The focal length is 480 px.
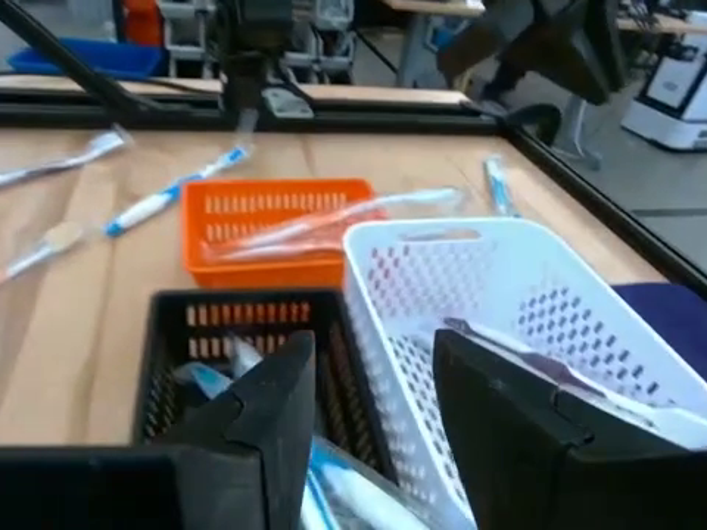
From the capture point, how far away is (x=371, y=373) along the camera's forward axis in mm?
240

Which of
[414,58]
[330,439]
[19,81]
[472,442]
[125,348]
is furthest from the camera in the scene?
[414,58]

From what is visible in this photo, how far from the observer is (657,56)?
3167mm

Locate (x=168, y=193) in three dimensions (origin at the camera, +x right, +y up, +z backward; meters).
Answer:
(-0.172, 0.066, -0.432)

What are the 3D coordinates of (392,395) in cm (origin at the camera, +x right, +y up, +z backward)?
(1.7, -5.8, -21.3)

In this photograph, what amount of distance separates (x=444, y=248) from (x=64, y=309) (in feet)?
0.866

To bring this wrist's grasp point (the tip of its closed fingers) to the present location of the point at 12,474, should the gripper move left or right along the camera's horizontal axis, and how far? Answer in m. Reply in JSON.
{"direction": "left", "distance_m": 0.029}

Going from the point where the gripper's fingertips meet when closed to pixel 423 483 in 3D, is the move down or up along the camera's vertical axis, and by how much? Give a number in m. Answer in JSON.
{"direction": "down", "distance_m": 0.067}

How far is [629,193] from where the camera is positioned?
2.649m

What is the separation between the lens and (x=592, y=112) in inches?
117.57

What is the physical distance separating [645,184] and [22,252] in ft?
10.206

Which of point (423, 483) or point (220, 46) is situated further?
point (220, 46)

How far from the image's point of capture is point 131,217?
0.397m

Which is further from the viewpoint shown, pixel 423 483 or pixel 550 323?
pixel 550 323

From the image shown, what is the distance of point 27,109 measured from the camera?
0.503 metres

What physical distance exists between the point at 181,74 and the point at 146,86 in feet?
5.125

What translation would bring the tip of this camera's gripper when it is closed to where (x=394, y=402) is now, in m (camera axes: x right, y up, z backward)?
(0.013, -0.042, -0.102)

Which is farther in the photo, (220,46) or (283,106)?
(283,106)

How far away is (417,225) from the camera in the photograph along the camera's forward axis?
0.310 meters

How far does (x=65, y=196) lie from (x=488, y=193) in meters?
0.434

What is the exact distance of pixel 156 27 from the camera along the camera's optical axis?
7.047 ft

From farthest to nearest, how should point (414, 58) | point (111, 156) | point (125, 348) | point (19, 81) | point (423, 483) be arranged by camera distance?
1. point (414, 58)
2. point (19, 81)
3. point (111, 156)
4. point (125, 348)
5. point (423, 483)

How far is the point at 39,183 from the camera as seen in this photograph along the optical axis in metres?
0.428

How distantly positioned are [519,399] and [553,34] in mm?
303

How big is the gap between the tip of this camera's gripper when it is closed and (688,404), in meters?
0.205

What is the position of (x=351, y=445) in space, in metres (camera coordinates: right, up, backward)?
(-0.001, -0.093, -0.245)

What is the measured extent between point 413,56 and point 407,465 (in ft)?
8.376
